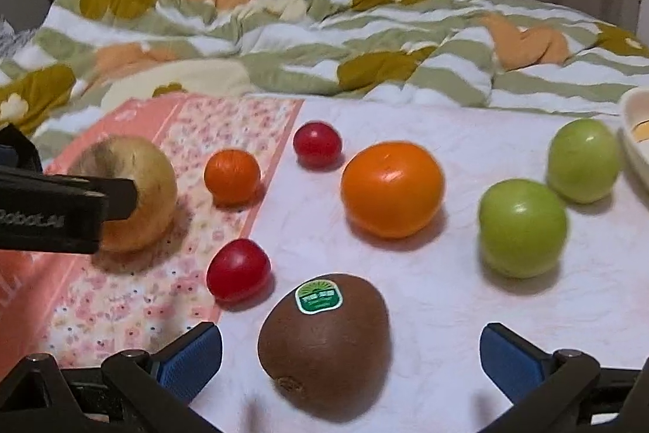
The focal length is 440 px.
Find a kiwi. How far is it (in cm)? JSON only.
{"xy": [325, 346], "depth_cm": 16.5}
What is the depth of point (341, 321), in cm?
17.0
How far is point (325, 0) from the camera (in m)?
1.010
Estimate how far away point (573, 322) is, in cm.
20.5
